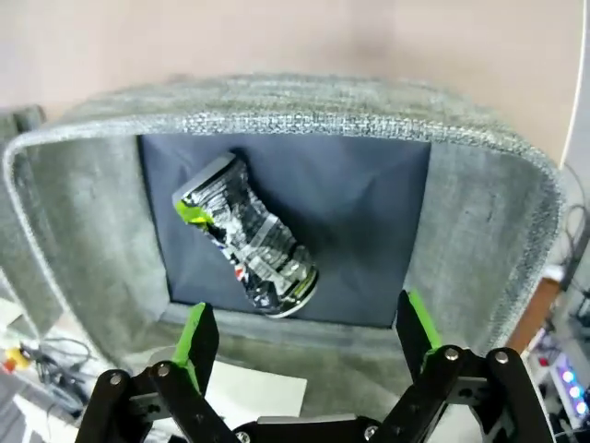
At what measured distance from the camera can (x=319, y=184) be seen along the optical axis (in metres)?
0.215

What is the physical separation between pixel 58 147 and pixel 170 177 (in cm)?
8.5

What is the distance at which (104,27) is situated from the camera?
0.179 metres

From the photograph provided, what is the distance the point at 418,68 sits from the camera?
0.548 ft

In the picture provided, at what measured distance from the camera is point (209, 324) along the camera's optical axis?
127 mm

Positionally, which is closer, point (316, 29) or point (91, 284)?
point (316, 29)

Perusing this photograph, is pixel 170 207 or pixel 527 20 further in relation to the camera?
pixel 170 207

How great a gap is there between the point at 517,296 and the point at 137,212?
0.253m

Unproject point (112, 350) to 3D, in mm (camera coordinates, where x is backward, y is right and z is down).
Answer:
(-241, -159, 104)

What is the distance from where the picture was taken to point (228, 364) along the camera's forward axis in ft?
0.864

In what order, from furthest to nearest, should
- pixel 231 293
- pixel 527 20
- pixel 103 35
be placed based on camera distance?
pixel 231 293
pixel 103 35
pixel 527 20

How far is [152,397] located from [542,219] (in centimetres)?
16.0

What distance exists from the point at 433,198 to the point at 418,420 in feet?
0.534

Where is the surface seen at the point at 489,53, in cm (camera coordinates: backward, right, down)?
(-15.2, 10.9, -10.0)

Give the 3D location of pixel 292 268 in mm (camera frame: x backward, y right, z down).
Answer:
(-226, -5, 27)

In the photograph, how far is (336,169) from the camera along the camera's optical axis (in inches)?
8.18

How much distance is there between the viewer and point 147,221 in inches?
9.56

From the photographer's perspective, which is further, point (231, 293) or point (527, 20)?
point (231, 293)

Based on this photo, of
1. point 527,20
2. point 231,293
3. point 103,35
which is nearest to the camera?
point 527,20

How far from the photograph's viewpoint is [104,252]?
229 millimetres

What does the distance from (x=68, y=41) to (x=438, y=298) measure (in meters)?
0.340

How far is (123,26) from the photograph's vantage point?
0.584ft

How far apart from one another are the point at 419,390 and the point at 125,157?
222 mm
